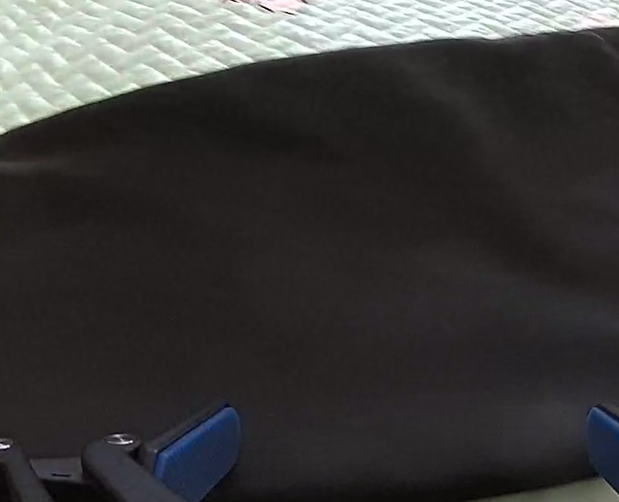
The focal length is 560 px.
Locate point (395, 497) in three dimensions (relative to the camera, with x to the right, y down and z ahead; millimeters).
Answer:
(25, 77, 162)

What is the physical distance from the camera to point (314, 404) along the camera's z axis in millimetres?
183

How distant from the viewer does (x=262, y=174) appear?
0.24 metres

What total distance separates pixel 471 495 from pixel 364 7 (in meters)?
0.31

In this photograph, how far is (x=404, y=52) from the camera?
276 millimetres

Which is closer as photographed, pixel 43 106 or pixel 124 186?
pixel 124 186

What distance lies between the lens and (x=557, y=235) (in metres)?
0.22

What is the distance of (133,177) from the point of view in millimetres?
247

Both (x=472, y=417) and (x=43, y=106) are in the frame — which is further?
(x=43, y=106)

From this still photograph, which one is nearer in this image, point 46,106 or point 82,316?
point 82,316

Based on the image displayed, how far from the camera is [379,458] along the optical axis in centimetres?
16.9

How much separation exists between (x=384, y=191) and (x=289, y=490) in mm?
131

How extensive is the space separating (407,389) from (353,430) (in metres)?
0.02

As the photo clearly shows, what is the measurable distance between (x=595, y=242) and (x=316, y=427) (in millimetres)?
143

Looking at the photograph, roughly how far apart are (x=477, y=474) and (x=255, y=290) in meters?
0.10

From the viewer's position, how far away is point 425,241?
22.3 cm

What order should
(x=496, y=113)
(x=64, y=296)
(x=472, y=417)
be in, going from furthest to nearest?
(x=496, y=113), (x=64, y=296), (x=472, y=417)

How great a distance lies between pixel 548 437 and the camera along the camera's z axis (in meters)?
0.17

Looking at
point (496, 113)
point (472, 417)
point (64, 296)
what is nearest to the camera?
point (472, 417)

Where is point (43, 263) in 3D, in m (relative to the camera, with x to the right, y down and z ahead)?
(-0.117, 0.004, 0.224)

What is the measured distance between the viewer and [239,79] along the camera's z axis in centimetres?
26.8

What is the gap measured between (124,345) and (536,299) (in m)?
0.16

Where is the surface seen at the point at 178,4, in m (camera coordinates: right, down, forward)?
(-0.101, -0.178, 0.372)
